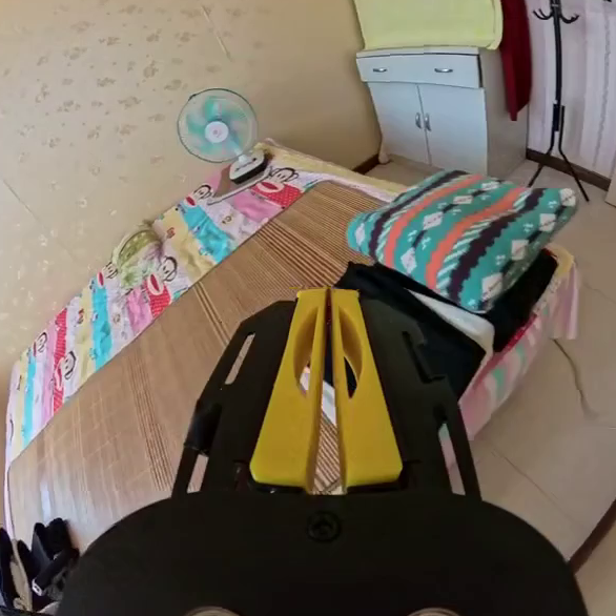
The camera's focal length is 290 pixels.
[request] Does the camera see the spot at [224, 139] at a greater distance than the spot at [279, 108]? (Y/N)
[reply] N.
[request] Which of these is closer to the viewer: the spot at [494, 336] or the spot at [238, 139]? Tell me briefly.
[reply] The spot at [494, 336] is nearer.
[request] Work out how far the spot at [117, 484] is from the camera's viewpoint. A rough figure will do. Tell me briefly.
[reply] That's 0.7 m.
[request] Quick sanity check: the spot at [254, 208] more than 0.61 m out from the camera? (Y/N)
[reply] Y.
